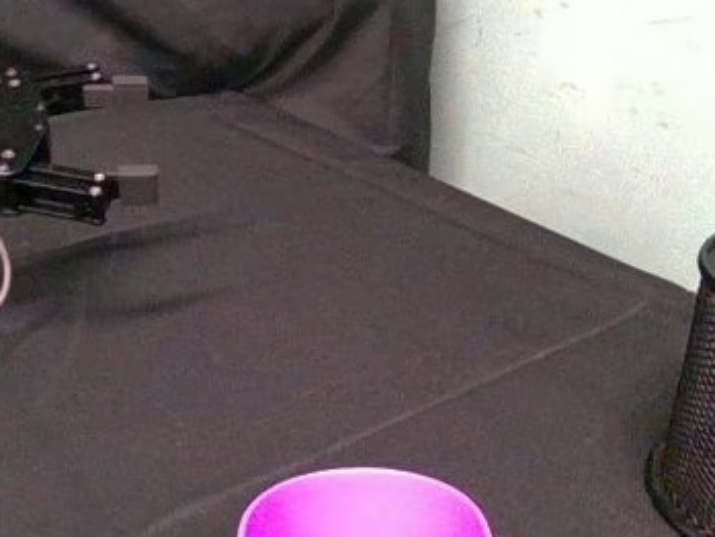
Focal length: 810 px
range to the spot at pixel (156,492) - 0.316 m
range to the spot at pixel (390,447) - 0.342 m
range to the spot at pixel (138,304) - 0.457 m
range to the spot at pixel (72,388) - 0.382 m
